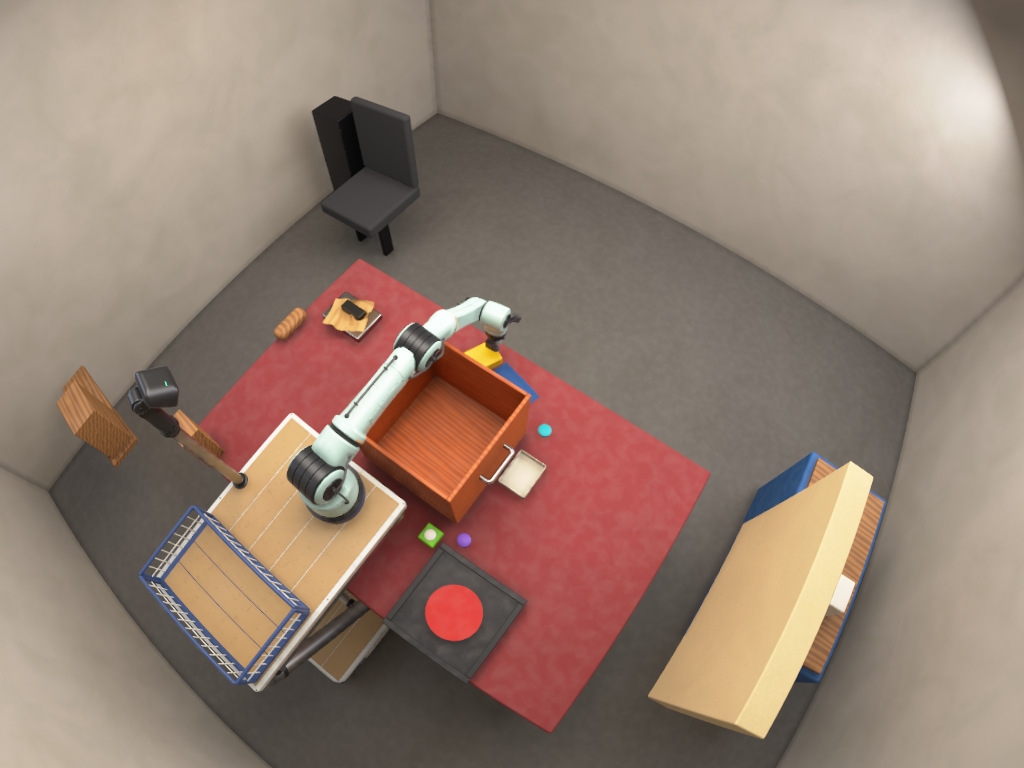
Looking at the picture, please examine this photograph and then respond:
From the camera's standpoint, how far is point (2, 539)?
4.707 ft

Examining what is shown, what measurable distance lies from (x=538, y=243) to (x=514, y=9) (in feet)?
4.933

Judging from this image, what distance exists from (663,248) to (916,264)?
1577 mm

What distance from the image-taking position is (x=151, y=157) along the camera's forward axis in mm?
1981

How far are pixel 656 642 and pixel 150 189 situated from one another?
3.245 meters

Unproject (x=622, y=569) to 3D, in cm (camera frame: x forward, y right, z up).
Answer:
(153.8, 34.2, -57.4)

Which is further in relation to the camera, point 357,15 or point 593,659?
point 357,15

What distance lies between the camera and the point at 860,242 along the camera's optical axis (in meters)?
2.474

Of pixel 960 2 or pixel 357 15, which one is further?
pixel 357 15

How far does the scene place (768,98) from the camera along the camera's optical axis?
2.215 meters

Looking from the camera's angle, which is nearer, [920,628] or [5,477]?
[920,628]

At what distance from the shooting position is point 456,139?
11.758 ft

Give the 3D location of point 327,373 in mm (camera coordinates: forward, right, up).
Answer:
(1821, -665, 38)

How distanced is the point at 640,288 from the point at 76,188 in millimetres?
3030

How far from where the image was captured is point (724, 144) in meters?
2.603

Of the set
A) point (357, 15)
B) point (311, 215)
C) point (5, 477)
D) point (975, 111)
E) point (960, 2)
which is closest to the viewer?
point (960, 2)

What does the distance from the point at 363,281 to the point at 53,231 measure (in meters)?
1.566

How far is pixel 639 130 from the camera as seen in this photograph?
2.882 metres

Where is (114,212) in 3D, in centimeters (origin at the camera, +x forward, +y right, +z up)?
(195.7, -193.2, 83.4)

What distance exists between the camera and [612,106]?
285.4cm

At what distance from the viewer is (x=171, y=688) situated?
1727 mm

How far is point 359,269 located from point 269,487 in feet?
3.295

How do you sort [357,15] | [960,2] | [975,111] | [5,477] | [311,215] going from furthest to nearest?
[311,215] → [357,15] → [5,477] → [975,111] → [960,2]
